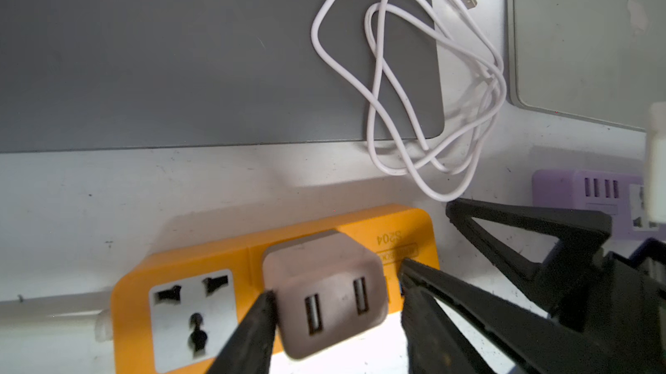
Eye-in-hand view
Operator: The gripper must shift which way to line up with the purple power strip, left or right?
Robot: right
